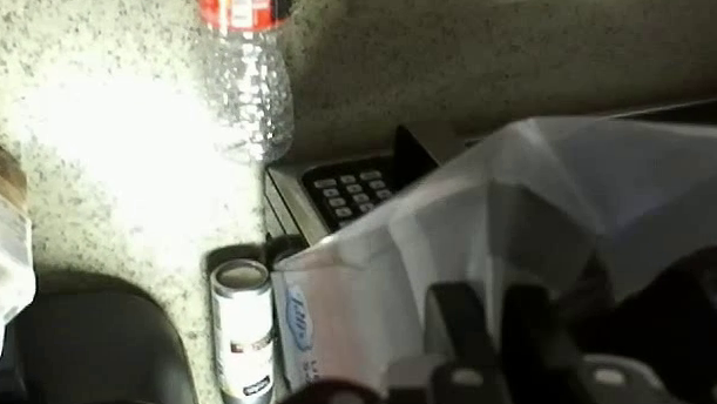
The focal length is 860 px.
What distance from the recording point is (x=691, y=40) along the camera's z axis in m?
0.818

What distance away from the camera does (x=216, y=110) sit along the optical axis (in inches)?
26.05

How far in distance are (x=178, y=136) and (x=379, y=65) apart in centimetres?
17.3

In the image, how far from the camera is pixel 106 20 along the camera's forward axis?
61.5 cm

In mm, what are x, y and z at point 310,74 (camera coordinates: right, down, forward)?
(-39, -101, 694)

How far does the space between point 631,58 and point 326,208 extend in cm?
34.3

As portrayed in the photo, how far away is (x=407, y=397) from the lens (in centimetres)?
13.0

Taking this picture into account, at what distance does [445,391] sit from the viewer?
12.3 centimetres

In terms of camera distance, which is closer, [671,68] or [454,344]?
[454,344]

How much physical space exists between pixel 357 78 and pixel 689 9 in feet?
1.052

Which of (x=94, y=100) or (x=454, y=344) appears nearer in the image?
(x=454, y=344)

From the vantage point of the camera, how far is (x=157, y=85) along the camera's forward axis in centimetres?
64.8

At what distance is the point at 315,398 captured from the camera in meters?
0.119

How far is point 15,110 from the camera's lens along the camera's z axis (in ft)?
2.039

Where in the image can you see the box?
(345, 303)

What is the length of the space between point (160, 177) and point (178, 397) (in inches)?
6.85

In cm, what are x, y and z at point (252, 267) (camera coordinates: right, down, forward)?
(-9.1, 5.6, 73.2)

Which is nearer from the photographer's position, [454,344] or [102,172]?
[454,344]
